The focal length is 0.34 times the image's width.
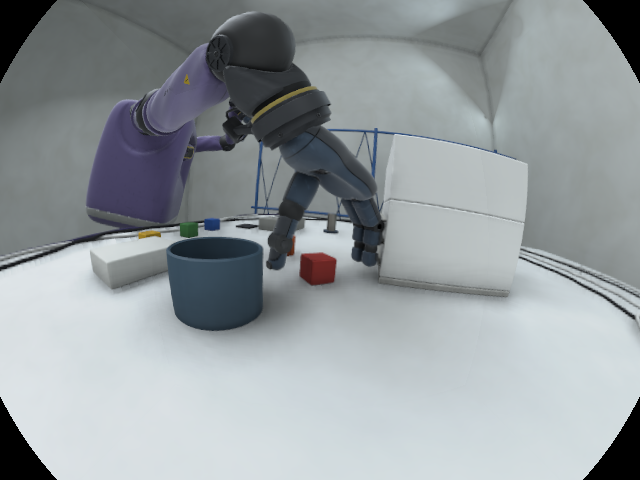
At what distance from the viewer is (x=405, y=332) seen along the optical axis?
131mm

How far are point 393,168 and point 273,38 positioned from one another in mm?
161

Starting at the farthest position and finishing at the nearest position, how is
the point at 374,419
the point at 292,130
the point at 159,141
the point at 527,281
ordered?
the point at 159,141
the point at 527,281
the point at 292,130
the point at 374,419

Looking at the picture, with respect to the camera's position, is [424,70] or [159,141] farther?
[424,70]

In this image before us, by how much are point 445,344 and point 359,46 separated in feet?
9.30

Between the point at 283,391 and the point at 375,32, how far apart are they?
2914mm

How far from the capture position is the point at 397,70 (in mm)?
1694

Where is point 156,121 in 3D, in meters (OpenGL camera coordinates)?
(-0.216, 0.156, -0.194)

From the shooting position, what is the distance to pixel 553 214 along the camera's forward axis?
77.6 cm

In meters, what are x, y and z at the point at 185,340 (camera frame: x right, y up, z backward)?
(-0.077, -0.058, -0.097)

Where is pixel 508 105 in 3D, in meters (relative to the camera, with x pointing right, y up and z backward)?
(1.732, 1.236, -1.140)

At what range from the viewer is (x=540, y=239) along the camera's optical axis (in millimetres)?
911

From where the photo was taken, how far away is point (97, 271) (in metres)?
0.13

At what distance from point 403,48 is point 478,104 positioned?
104.1cm

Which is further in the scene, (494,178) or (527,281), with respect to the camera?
(527,281)

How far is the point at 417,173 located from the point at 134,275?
0.963 feet

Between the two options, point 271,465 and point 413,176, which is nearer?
point 271,465

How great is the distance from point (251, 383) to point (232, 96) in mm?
176

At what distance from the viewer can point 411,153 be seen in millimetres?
192

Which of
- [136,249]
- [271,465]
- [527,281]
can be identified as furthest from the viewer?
[527,281]

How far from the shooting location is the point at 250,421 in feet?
0.19

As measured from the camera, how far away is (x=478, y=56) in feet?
4.44

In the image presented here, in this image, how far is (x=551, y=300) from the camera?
0.516 feet
